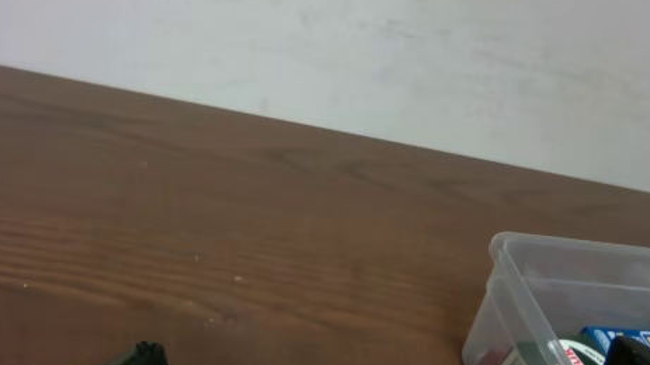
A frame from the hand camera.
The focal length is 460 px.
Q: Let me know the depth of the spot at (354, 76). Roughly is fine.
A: roughly 58 cm
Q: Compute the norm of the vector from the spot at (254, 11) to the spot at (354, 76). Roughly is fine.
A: roughly 14 cm
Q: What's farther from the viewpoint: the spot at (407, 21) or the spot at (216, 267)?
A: the spot at (407, 21)
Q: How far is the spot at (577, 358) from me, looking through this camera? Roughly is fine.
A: roughly 25 cm
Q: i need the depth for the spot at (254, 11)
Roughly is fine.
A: roughly 55 cm
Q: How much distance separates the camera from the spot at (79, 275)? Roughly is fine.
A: roughly 33 cm
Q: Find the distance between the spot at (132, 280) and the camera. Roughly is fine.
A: roughly 33 cm
